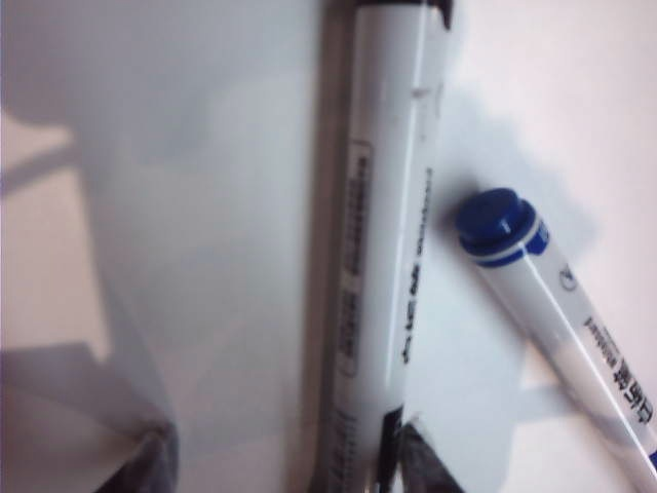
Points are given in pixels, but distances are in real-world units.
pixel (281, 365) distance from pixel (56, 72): 7 centimetres
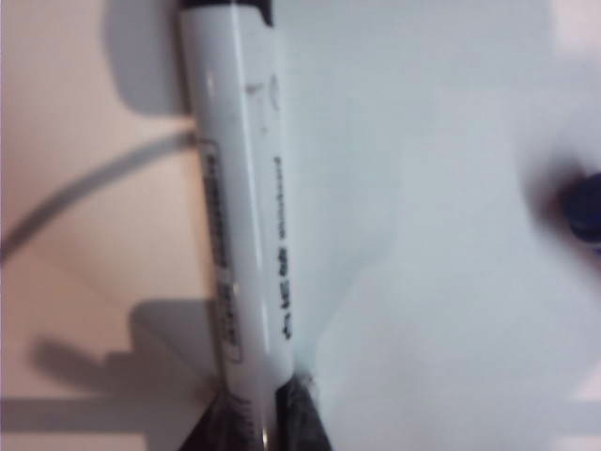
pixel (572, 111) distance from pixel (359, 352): 7 centimetres
